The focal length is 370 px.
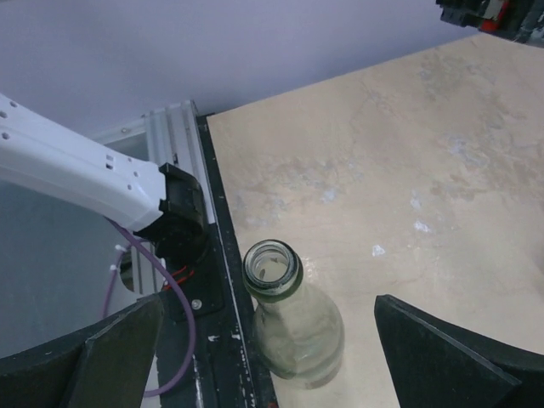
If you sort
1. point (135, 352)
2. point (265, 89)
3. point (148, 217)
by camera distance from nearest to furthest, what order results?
1. point (135, 352)
2. point (148, 217)
3. point (265, 89)

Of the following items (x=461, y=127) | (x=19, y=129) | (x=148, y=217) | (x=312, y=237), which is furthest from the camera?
(x=461, y=127)

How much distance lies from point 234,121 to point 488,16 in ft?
1.637

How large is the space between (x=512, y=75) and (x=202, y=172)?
539 mm

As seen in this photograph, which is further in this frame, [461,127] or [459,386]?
[461,127]

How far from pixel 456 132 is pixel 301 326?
46.2cm

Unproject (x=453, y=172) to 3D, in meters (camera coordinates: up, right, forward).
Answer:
(0.046, 0.265, 0.535)

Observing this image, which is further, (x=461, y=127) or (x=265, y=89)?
(x=265, y=89)

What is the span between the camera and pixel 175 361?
451 mm

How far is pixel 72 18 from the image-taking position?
0.515m

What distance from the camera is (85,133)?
68.2 cm

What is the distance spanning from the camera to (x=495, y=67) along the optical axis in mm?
624

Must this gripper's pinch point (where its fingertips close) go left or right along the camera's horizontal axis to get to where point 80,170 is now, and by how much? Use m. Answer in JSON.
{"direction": "left", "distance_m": 0.170}

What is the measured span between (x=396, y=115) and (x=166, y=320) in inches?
18.50

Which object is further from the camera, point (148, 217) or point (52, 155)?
point (148, 217)

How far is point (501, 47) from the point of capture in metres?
0.646

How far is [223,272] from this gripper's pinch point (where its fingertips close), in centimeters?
37.1

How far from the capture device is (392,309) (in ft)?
0.401

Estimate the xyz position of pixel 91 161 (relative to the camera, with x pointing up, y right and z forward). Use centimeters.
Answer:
(4.0, -16.8, 34.3)

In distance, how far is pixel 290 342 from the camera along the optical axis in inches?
10.36

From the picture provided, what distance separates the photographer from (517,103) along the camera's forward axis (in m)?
0.579

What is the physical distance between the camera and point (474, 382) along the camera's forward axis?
74 millimetres

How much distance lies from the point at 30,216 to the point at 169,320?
13.00 inches

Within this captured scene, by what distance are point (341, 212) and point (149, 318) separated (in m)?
0.429

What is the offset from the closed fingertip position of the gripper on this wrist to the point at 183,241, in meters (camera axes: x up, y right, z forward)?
(-0.006, -0.103, 0.286)

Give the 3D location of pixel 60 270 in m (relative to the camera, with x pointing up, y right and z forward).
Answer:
(-0.100, -0.317, 0.549)

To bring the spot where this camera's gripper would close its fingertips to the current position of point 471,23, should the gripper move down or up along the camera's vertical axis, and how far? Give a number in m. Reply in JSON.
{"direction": "up", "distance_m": 0.137}
